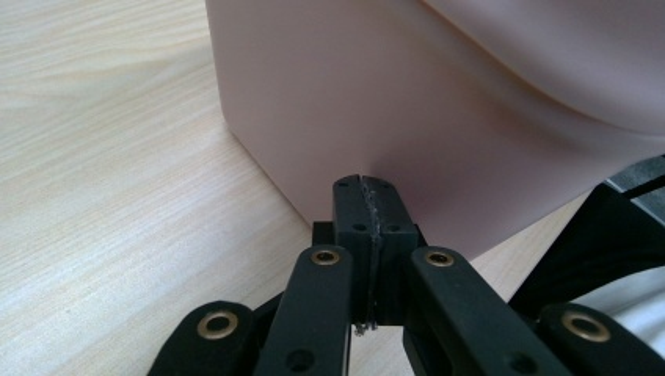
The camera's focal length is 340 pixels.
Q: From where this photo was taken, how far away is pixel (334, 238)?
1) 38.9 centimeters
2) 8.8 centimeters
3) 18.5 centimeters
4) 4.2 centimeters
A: 2
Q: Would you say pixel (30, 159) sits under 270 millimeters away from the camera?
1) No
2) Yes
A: 2
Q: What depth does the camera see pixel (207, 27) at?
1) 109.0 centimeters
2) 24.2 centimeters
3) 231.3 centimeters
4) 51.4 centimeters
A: 2
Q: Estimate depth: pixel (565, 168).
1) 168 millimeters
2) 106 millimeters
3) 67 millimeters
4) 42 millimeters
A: 3
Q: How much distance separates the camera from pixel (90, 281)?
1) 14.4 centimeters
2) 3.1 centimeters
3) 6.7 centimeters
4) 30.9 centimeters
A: 1
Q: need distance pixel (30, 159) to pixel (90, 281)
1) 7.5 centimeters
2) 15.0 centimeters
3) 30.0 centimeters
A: 1
